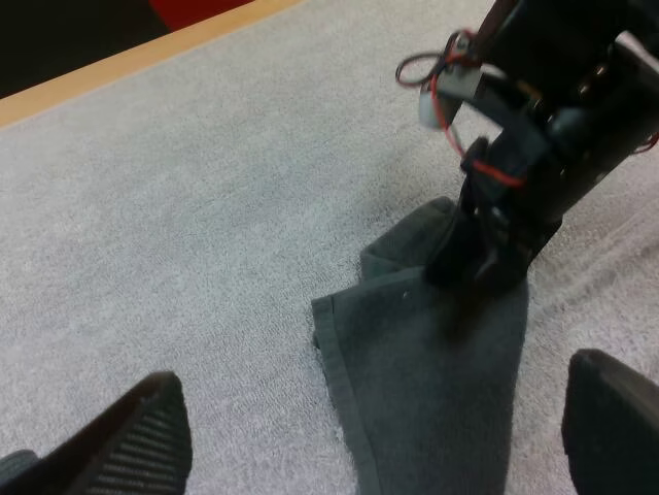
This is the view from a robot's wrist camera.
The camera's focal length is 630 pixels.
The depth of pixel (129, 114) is 56.5 centimetres.
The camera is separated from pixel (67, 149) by 53.8 centimetres.
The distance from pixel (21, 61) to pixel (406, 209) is 48.4 centimetres.
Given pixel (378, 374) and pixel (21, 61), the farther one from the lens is pixel (21, 61).
